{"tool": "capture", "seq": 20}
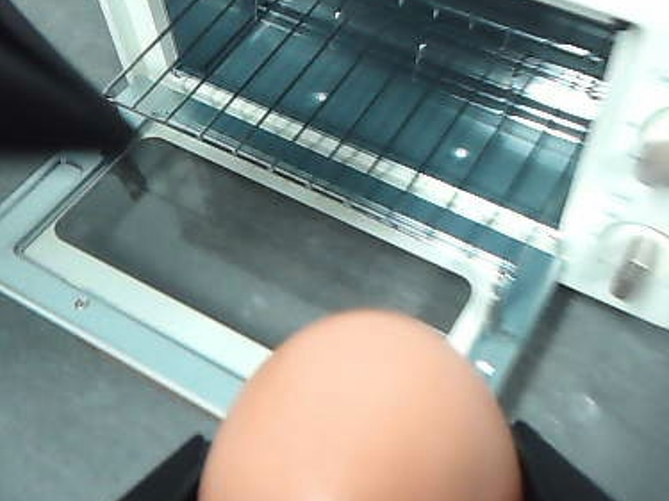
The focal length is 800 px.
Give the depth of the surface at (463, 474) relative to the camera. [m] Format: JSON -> {"value_m": 0.092}
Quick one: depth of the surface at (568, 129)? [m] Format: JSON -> {"value_m": 0.495}
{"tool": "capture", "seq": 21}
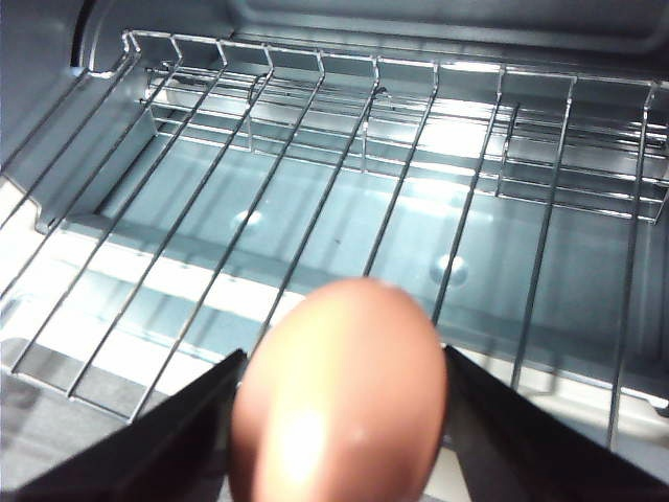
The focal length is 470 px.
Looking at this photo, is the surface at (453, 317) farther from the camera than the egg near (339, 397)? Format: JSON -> {"value": true}
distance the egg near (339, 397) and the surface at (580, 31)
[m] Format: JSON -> {"value_m": 0.255}
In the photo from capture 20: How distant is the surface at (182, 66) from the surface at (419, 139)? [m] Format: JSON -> {"value_m": 0.153}
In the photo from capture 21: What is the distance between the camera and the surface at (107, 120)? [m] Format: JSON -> {"value_m": 0.247}
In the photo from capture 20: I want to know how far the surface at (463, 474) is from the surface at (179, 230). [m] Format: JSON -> {"value_m": 0.421}
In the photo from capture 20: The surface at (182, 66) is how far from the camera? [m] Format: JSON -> {"value_m": 0.497}
